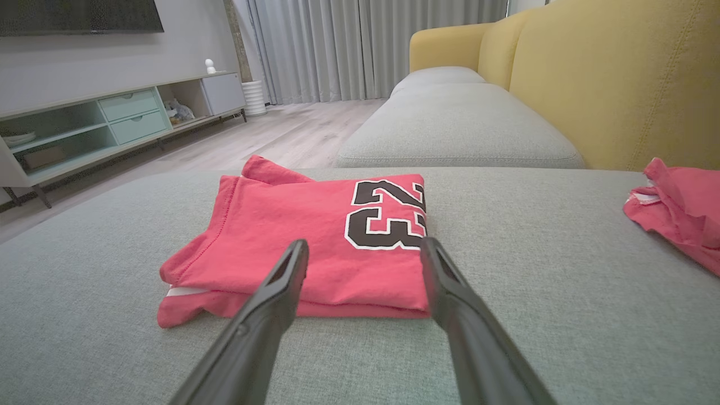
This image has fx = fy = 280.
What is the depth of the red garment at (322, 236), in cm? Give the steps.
Real span ≈ 20.0 cm
Opposite edges: (190, 242), (424, 233)
Apparent span = sqrt((424 - 190)^2 + (242 - 233)^2) = 234 px
Distance from the camera = focal length * real span / apparent span = 280 * 20.0 / 234 = 23.9 cm
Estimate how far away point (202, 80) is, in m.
2.333
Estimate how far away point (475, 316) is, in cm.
7.1
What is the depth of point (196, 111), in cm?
249.1
